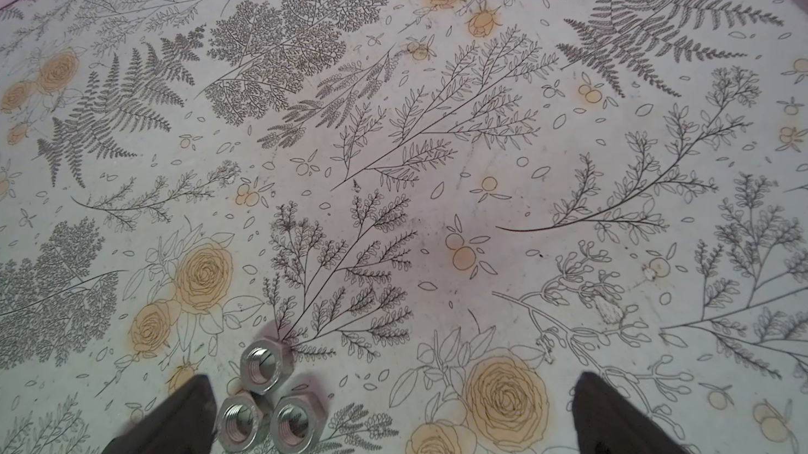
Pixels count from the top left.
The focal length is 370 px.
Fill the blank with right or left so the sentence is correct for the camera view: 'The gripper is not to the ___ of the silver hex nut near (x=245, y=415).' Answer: left
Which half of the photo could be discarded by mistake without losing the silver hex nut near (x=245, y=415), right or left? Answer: right
